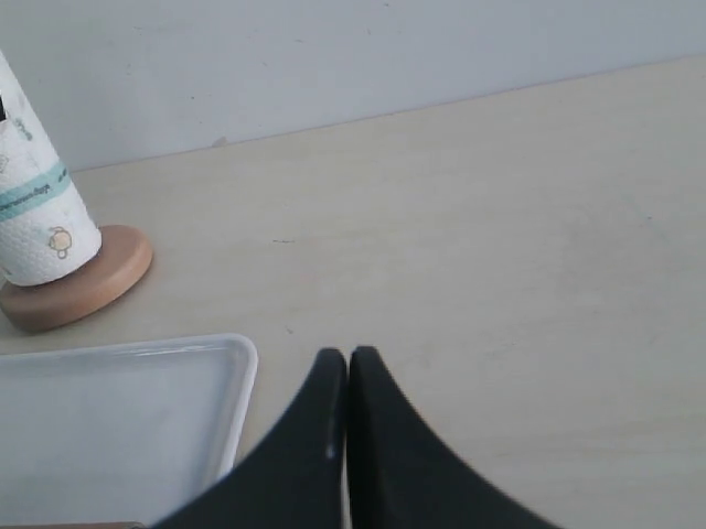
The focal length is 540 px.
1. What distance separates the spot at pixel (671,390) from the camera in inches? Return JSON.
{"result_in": 11.7}
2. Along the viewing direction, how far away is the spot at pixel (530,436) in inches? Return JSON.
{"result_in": 11.5}
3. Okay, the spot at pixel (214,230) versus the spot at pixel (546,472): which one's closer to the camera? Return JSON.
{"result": "spot at pixel (546,472)"}
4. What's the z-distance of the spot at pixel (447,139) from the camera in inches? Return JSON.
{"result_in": 23.4}
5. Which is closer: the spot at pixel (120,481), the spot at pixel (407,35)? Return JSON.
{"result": "spot at pixel (120,481)"}
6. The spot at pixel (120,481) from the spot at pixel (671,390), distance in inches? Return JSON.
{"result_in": 12.4}
